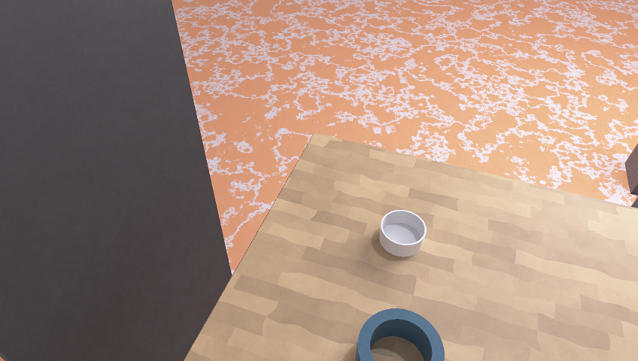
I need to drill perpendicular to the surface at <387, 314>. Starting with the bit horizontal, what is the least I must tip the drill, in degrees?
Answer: 90
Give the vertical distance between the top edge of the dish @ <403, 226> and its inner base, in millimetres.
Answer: 28
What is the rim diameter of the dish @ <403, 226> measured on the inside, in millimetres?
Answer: 66
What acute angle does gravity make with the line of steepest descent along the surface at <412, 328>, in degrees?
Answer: 1
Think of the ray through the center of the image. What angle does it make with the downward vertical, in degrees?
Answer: 45
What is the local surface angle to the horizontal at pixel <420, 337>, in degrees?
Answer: 90
